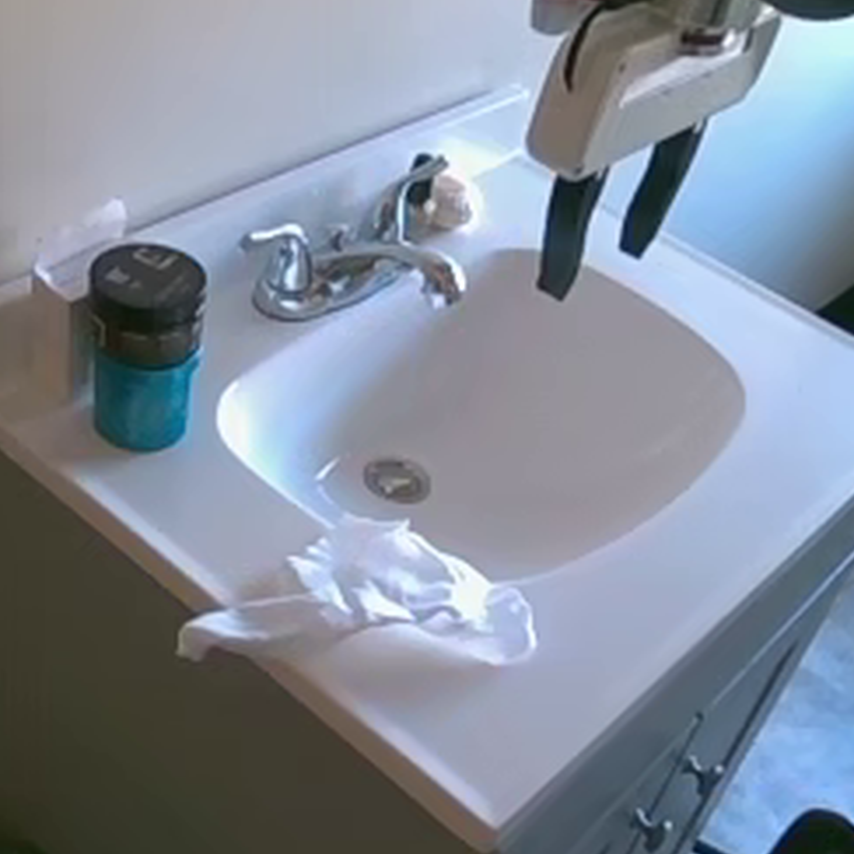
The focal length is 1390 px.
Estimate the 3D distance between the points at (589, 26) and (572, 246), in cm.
14.4
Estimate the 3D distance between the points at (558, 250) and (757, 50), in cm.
16.5
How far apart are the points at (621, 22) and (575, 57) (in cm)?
3.6
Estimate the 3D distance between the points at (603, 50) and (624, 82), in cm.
2.5
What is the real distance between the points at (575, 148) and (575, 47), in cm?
5.2
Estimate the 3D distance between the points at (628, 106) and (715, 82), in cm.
9.5
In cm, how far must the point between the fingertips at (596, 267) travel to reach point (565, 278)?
5.1
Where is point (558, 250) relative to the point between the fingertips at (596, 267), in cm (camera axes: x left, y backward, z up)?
3.3, 4.9, 0.2
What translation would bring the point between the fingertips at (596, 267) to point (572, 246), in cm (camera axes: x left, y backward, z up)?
2.7, 5.9, 0.2
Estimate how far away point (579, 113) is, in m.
0.714
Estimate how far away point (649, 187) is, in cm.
86.3
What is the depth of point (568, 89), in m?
0.714
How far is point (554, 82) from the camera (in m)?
0.719
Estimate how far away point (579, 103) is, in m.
0.713
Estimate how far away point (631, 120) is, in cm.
74.7
